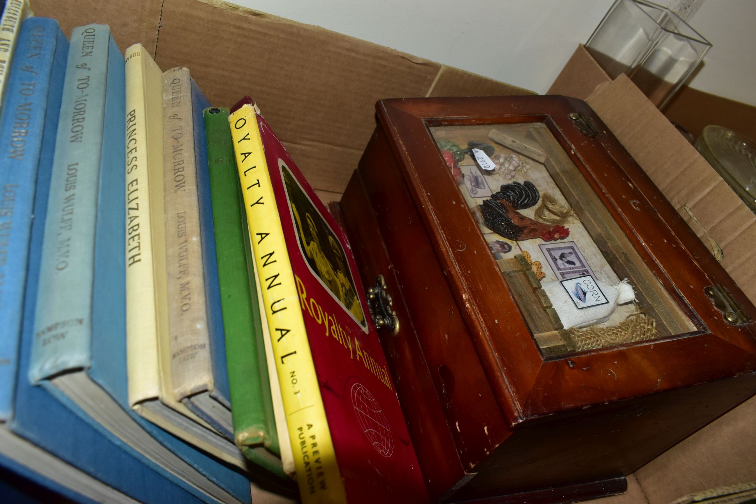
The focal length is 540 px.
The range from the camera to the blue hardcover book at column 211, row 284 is 32.5 centimetres.
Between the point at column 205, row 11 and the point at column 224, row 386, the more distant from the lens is the point at column 205, row 11.
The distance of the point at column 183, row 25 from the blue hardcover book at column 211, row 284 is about 26.1 centimetres.
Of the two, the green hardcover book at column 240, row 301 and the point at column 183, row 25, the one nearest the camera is the green hardcover book at column 240, row 301.
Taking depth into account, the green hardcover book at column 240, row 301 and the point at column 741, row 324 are 35.1 centimetres apart.
